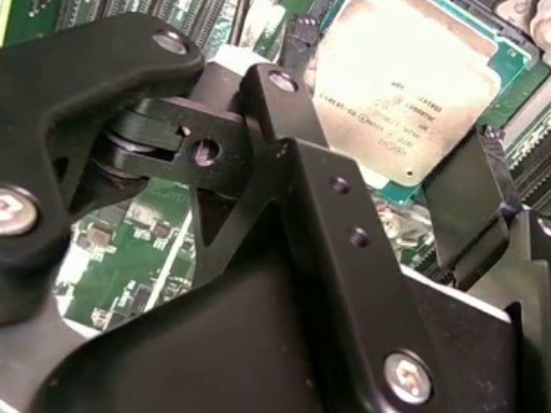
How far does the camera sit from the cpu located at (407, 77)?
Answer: 13.7 centimeters.
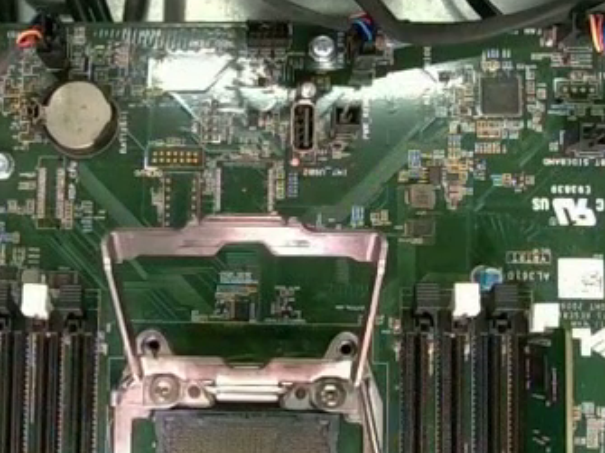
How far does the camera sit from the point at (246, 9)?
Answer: 23.1 centimeters.
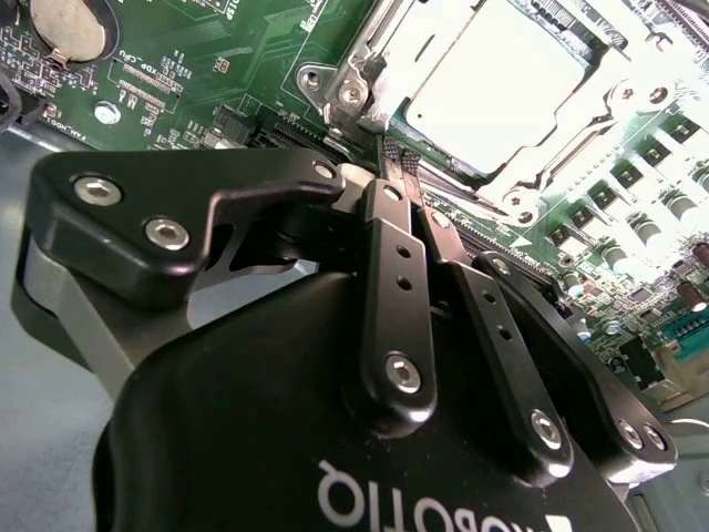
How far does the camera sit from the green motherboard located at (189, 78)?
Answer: 13.7 centimeters.
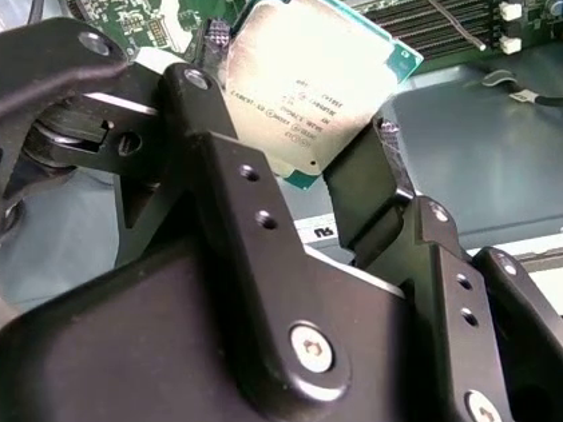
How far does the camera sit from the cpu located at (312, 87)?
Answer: 14.6 centimeters.
